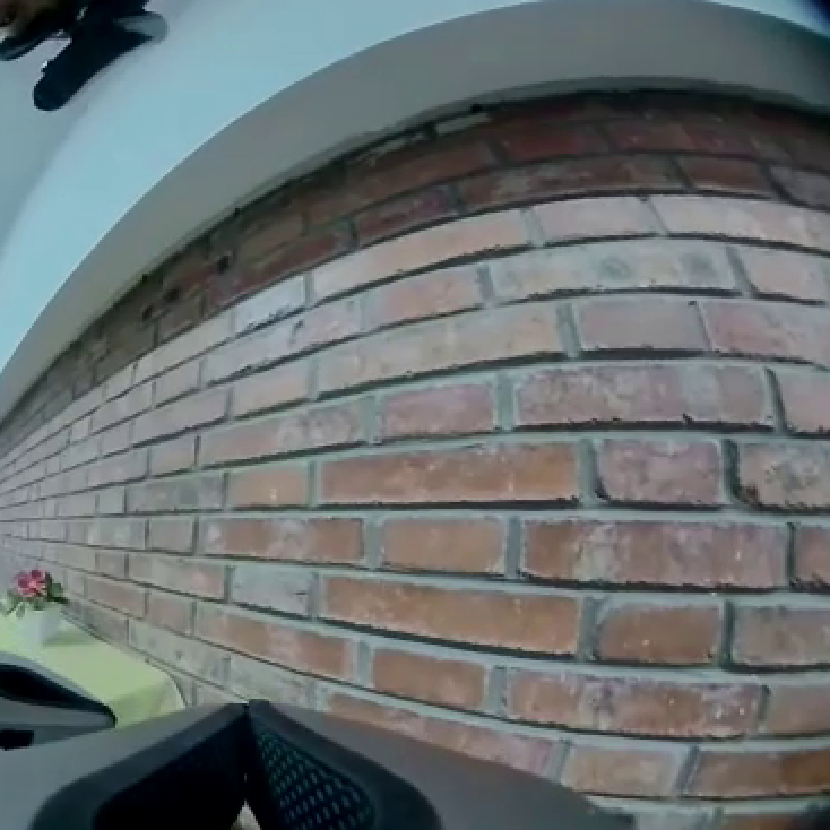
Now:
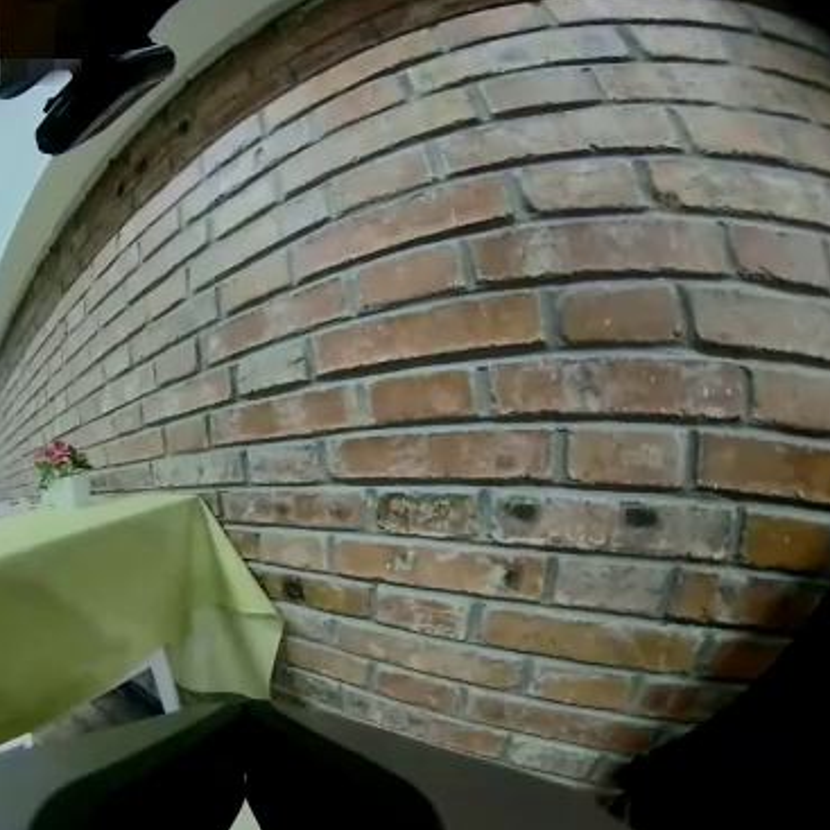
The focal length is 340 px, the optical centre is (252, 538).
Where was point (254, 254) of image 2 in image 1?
[271, 454]
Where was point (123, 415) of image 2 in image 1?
[108, 556]
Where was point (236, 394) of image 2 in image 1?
[228, 596]
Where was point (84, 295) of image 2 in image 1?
[93, 412]
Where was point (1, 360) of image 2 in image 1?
[5, 431]
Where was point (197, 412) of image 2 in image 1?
[183, 595]
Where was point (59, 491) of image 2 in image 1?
[27, 624]
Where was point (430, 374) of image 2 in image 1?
[442, 657]
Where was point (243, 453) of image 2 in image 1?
[226, 658]
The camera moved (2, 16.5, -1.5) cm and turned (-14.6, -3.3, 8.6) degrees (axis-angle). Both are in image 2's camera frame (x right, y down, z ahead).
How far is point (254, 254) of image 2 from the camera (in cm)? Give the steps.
In image 1: (271, 454)
Lens distortion: too large to triangulate
Depth ≈ 35.8 cm
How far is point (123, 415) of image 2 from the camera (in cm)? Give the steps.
In image 1: (108, 556)
Lens distortion: too large to triangulate
Depth ≈ 65.2 cm
